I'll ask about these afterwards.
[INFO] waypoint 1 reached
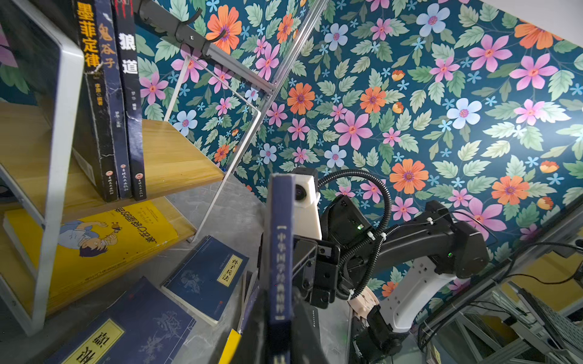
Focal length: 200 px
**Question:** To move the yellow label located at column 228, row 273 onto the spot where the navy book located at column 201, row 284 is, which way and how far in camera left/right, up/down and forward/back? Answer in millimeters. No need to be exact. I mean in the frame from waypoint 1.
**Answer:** left: 44 millimeters, then down: 1 millimeter, then back: 54 millimeters

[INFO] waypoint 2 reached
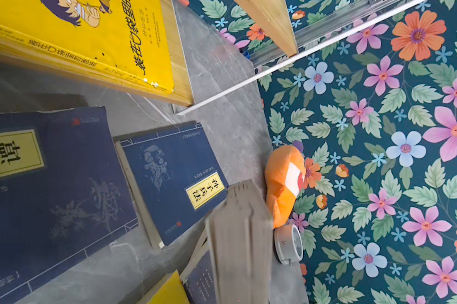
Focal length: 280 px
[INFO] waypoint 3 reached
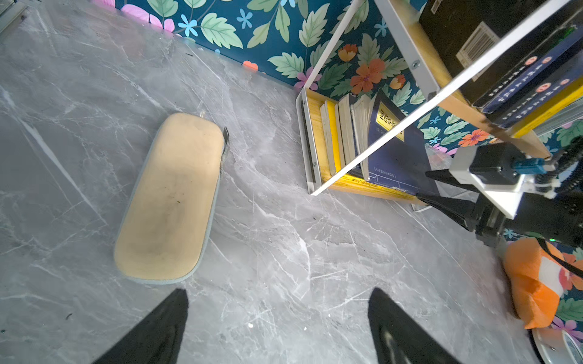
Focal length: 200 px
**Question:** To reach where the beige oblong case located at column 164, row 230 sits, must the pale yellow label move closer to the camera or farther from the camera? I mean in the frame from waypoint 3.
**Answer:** closer

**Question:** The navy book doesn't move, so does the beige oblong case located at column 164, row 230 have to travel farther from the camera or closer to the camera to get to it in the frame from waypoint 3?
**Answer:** farther

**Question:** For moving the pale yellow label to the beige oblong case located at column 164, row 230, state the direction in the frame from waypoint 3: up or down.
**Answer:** down

